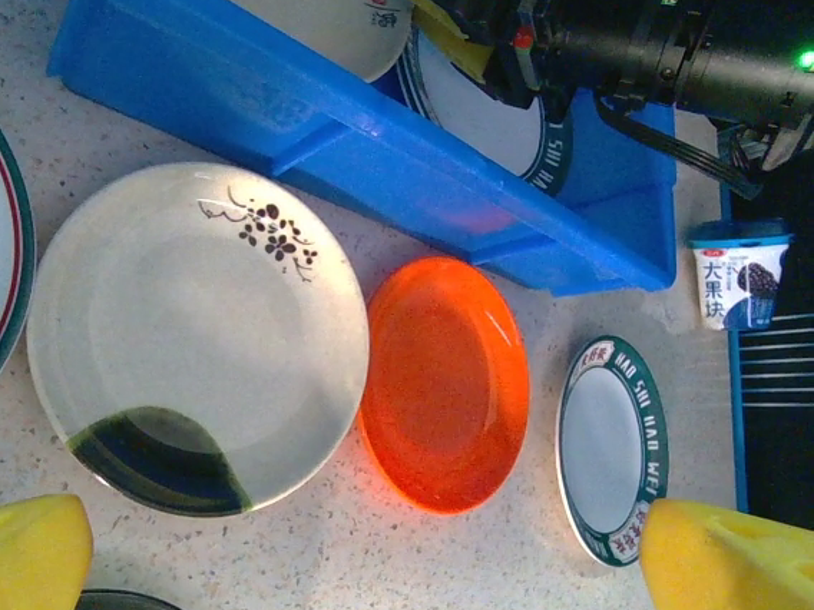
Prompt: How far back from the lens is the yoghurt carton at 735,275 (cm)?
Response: Roughly 58.1 cm.

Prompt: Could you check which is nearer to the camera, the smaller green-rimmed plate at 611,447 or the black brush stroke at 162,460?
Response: The black brush stroke is the nearer one.

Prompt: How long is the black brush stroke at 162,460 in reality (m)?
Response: Around 0.072 m, longest side.

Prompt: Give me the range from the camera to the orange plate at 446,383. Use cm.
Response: 34.7 cm from the camera.

